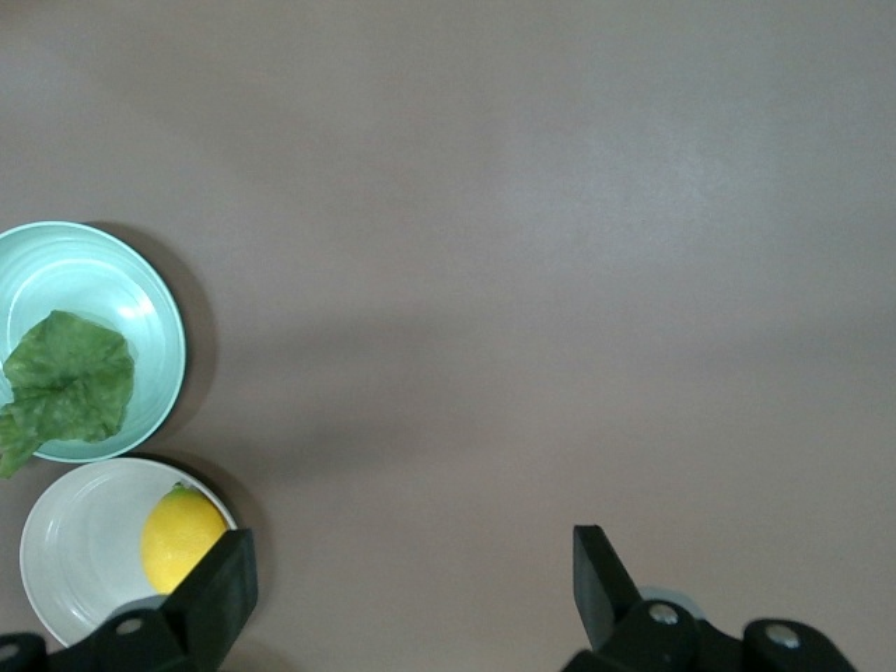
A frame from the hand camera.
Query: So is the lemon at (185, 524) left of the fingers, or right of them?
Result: Aligning the TCP with the lemon at (185, 524) requires a shift to the left.
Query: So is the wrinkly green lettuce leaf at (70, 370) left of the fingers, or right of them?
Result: Aligning the TCP with the wrinkly green lettuce leaf at (70, 370) requires a shift to the left.
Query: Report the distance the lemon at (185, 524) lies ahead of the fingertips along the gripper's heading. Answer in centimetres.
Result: Looking down the gripper's axis, the fingertips are behind the lemon at (185, 524) by 24.6cm.
